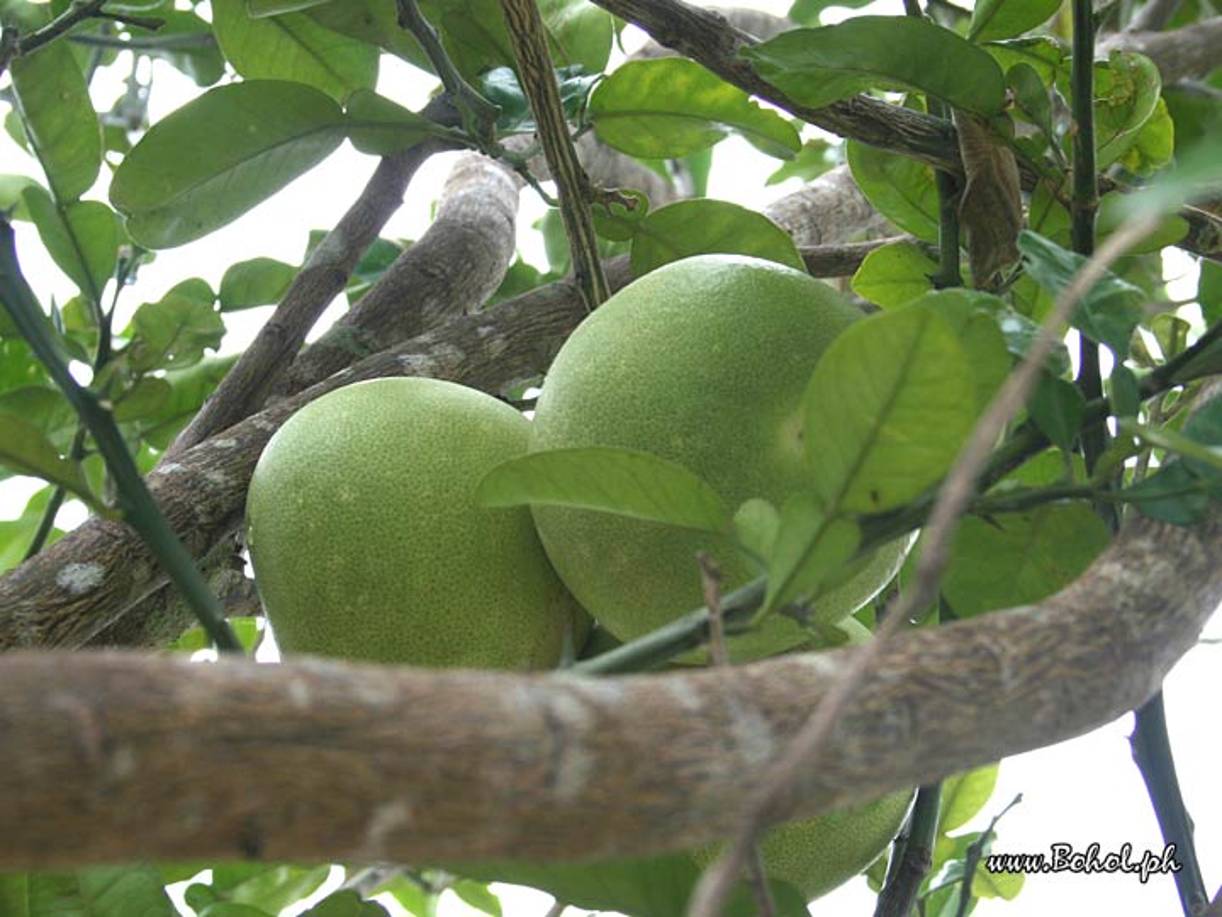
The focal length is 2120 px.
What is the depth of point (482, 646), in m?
0.780
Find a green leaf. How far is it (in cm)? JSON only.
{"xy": [880, 63], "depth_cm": 76.7}
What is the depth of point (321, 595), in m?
0.772
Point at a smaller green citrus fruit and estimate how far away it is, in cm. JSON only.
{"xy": [403, 532], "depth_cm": 77.1}
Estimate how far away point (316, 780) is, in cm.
47.6
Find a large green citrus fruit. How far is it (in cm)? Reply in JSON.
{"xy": [701, 418], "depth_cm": 72.2}
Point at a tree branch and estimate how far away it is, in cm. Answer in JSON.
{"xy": [306, 296], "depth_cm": 106.3}
